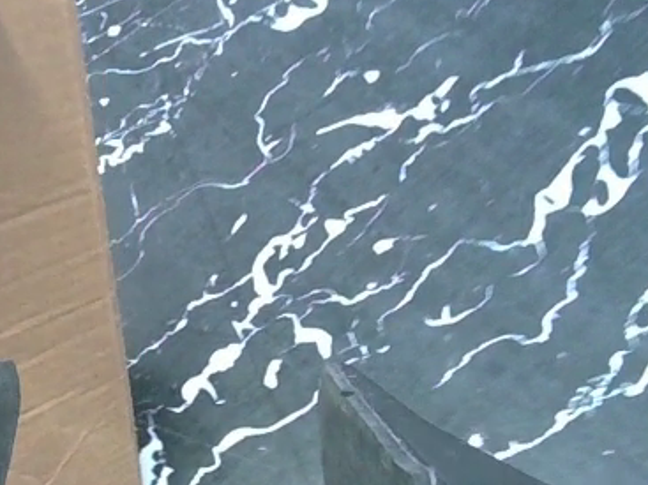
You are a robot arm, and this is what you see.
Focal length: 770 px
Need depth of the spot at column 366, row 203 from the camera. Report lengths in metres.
0.320 meters.

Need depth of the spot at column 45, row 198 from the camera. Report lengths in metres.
0.165 meters.

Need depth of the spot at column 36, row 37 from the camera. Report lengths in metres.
0.150 meters.

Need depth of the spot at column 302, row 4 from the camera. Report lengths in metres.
0.388 meters.

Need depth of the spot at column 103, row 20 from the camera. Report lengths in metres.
0.394 meters.

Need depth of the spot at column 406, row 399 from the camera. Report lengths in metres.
0.274 meters.

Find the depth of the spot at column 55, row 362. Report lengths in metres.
0.185 meters.

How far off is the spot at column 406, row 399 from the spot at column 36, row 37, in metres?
0.179 meters.

